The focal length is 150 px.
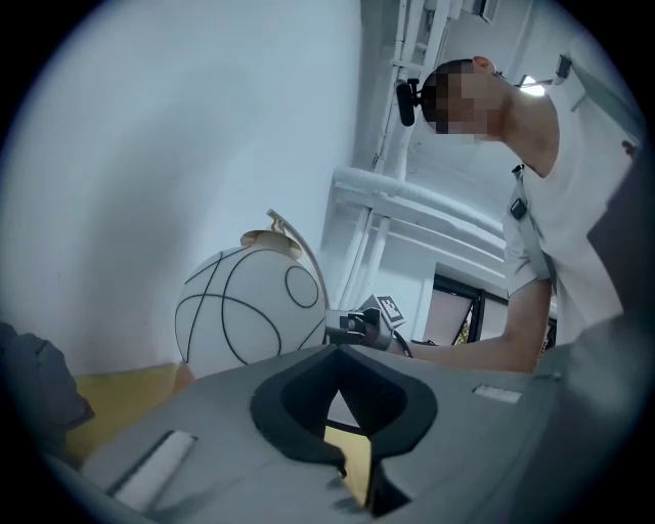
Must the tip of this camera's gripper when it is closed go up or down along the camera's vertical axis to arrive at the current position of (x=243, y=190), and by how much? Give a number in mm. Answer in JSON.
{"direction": "up", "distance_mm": 261}

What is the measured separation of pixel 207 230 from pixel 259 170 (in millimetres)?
246

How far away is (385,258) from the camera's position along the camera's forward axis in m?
1.395

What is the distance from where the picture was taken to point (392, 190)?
1055 millimetres

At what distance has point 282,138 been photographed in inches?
17.77

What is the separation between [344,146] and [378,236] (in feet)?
2.697

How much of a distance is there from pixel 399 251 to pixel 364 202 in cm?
57.6

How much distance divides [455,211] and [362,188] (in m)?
0.756

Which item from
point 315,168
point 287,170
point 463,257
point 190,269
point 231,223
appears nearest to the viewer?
point 190,269

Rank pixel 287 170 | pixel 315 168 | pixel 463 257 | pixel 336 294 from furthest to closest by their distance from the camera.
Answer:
pixel 463 257 > pixel 336 294 > pixel 315 168 > pixel 287 170

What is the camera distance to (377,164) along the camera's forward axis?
145.6 centimetres

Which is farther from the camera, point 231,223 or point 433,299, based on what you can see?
point 433,299

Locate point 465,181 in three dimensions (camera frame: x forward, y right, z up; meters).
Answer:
(1.557, 1.841, 1.100)

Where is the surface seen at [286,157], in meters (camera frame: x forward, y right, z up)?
(0.519, -0.170, 0.408)

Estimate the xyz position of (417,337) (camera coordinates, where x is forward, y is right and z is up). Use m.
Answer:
(1.168, 0.761, -0.657)

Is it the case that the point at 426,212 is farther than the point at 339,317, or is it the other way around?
the point at 426,212

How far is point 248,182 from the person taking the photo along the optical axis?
0.397 meters

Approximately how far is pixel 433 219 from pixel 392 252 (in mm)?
474

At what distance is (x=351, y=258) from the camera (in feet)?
3.959

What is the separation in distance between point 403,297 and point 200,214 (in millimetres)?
1451

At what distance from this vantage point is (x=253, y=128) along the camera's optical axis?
315 millimetres

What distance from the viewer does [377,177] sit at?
1.057 m

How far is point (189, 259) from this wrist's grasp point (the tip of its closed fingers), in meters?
0.389

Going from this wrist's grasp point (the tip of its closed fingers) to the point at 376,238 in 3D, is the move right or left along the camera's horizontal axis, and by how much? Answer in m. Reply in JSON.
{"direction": "right", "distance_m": 0.389}

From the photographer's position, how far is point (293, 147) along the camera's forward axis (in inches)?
20.97

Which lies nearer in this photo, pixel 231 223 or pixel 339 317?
pixel 339 317

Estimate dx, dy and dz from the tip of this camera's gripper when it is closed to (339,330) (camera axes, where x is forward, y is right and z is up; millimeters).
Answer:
(98, 5, -43)
